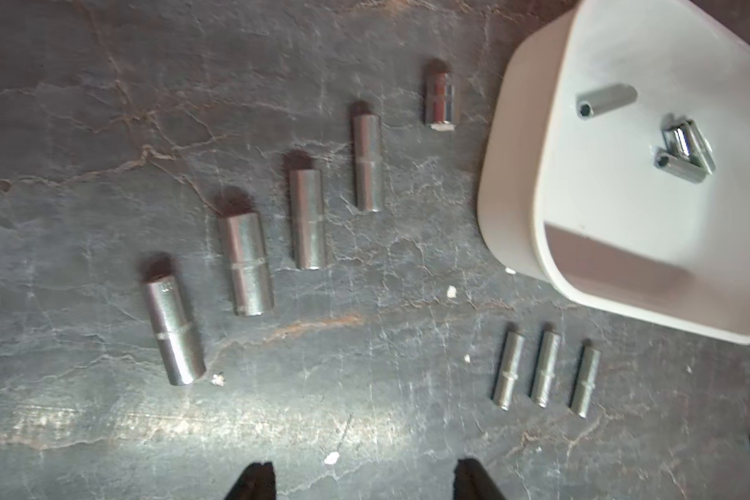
[request] When the gripper slides sideways to push the shorter socket @ column 511, row 356, which side of the gripper trails, left or right, from the camera's view?
[reply] Left
[request] Would it be incorrect to say the shorter socket @ column 511, row 356 sits farther from the lens than the long silver socket @ column 176, row 335?
[reply] No
[request] Suppose each object is pasted where the other one was. Is the slim socket @ column 306, row 178 now to the right or left of the shorter socket @ column 511, row 356?
[reply] Right
[request] If the camera fired its flash, would the shorter socket @ column 511, row 356 catch more of that light than the long silver socket @ column 176, row 335?
[reply] No
[request] If the slim socket @ column 306, row 178 were pushed toward the right edge of the photo, would it get horizontally farther from the long silver socket @ column 176, row 335?
[reply] Yes
[request] A curtain is raised over the photo from its bottom edge. Which of the long silver socket @ column 176, row 335 or the slim socket @ column 306, row 178 gets covered first?
[reply] The long silver socket
